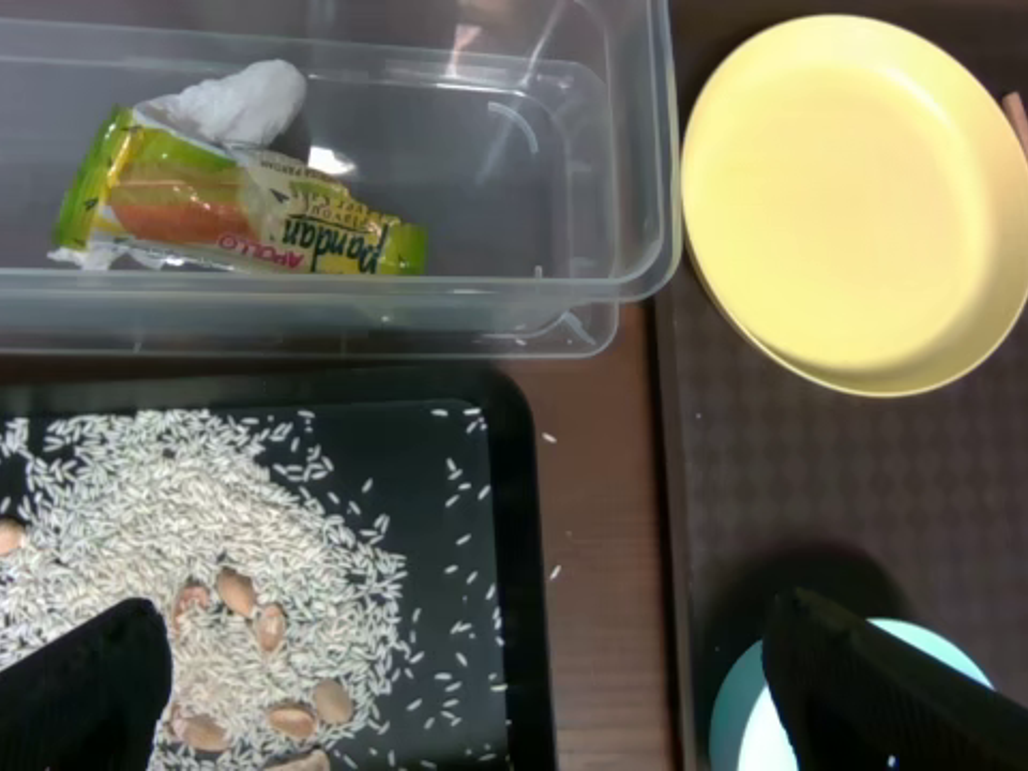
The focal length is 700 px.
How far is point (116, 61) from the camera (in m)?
0.30
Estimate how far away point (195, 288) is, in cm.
20.4
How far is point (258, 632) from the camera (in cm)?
27.8
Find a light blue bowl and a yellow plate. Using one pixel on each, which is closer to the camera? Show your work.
Light blue bowl: at (761, 739), depth ≈ 28.9 cm
Yellow plate: at (862, 213), depth ≈ 34.3 cm
Compare the depths: 28.9 < 34.3
Closer to the camera: light blue bowl
